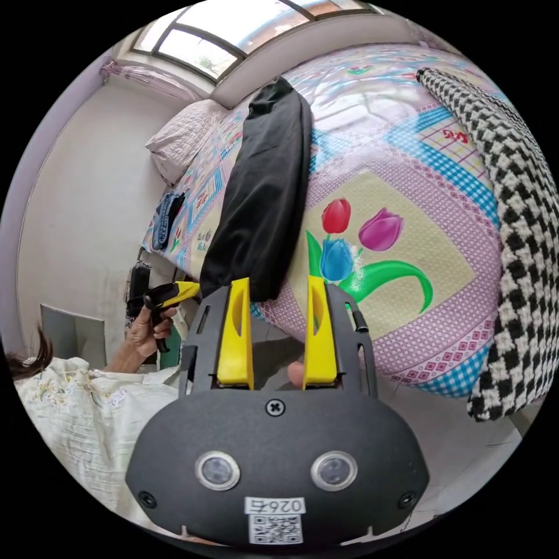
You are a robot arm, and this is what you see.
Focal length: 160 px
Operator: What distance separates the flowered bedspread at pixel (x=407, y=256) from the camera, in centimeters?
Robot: 15.3 centimeters.
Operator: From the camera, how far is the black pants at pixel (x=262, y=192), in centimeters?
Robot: 27.5 centimeters.
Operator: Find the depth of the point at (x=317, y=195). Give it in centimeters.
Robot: 24.3 centimeters.
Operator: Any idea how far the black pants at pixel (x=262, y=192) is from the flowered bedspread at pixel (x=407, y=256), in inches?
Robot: 10.2 inches.
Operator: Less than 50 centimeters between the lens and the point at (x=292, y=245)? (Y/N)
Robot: Y.
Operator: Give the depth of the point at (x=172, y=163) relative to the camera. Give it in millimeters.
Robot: 1249 millimeters.
